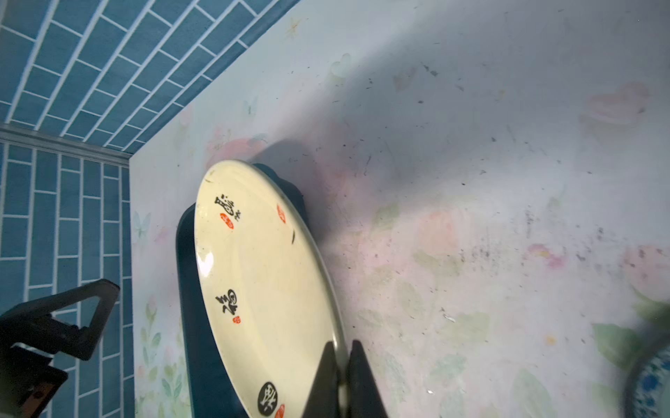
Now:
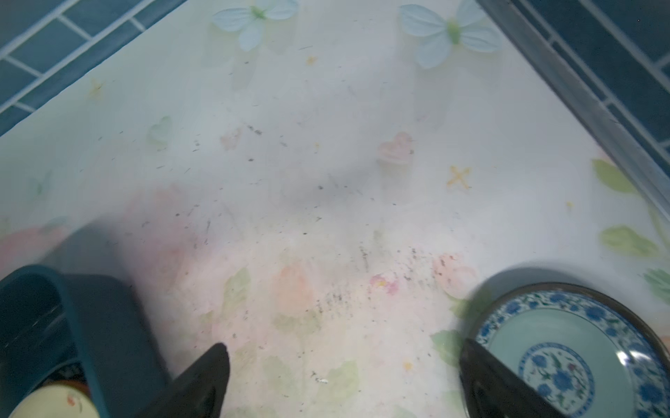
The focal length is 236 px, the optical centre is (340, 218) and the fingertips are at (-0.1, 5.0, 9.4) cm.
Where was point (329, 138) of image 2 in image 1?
[519, 85]
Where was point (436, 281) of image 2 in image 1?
[623, 271]
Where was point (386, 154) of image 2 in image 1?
[598, 110]
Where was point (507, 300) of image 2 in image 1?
out of view
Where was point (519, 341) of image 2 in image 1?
out of view
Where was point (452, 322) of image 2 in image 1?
[630, 320]
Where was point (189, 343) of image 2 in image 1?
[339, 250]
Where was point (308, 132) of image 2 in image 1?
[493, 76]
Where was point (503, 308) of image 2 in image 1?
out of view
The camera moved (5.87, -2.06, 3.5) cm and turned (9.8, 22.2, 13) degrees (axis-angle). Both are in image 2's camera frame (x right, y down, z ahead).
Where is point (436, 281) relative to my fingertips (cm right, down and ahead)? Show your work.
In image 1: (623, 271)
Lens distortion: small
Without the rotation = (623, 271) rotated by (-9.8, -22.2, -13) degrees = (476, 253)
Parallax in x = 476 − 436 = 40 px
Pixels from centre = 476 − 340 = 136 px
Depth = (focal length × move right − pixels from centre × move ahead) ÷ parallax = (236 × 5.87 − 136 × 3.5) ÷ 40 = (1385.32 − 476) ÷ 40 = 909.32 ÷ 40 = 22.7 cm
Right of the camera ≈ 9.2 cm
Down from the camera ≈ 5.7 cm
From the fingertips = (right, down, depth) − fingertips = (9.2, 5.7, 22.7) − (-0.1, 5.0, 9.4) = (9.3, 0.7, 13.3) cm
If I closed now, would that point be between the fingertips? no
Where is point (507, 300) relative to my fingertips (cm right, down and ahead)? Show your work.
In image 1: out of view, so can't triangulate
Depth by eye ≈ 19.8 cm
Right of the camera ≈ 14.0 cm
Down from the camera ≈ 6.4 cm
From the fingertips = (right, down, depth) − fingertips = (14.0, 6.4, 19.8) − (-0.1, 5.0, 9.4) = (14.1, 1.4, 10.4) cm
If I closed now, would that point be between the fingertips? no
